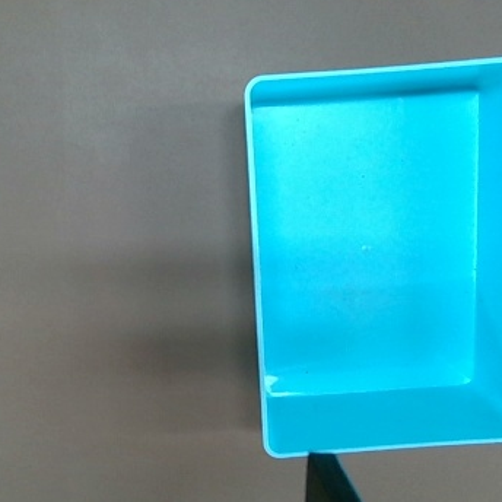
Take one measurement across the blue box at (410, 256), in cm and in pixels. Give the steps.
True size: about 32.3 cm
Endpoints: (400, 66), (420, 445)
Size in pixels = sqrt((420 - 400)^2 + (445 - 66)^2) = 380 px
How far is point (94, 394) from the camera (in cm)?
58.5
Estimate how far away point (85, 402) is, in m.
0.59
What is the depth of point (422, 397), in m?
0.56
